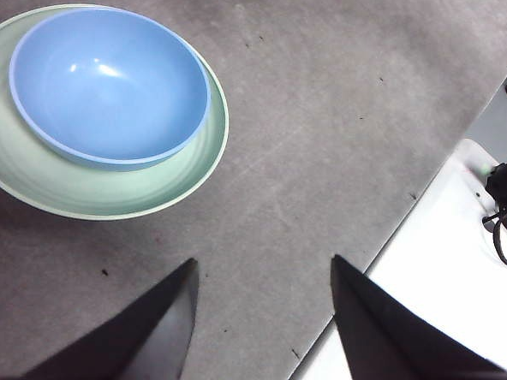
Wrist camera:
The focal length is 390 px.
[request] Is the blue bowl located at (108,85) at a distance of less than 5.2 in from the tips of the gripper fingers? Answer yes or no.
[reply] no
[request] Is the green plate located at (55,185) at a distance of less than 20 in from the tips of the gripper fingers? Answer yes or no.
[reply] yes
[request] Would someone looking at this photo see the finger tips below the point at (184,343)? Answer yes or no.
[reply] no
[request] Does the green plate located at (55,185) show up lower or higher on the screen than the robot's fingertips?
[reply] higher
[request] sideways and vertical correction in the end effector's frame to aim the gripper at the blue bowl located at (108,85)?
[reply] left by 5.5 in and up by 1.0 in
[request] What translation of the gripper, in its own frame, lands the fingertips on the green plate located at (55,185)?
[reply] left by 6.1 in, down by 1.4 in and forward by 6.4 in
